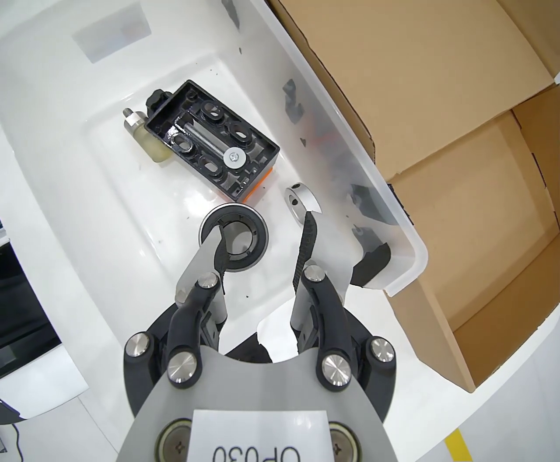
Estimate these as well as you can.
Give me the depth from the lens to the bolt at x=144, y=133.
197 mm.
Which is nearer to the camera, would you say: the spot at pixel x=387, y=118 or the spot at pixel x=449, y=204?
The spot at pixel x=387, y=118.
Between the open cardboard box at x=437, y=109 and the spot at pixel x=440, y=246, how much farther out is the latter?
59 mm.
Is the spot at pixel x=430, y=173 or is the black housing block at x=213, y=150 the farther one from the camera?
The spot at pixel x=430, y=173.
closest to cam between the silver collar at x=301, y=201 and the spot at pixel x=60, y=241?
The silver collar at x=301, y=201.
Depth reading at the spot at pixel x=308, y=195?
181 mm.
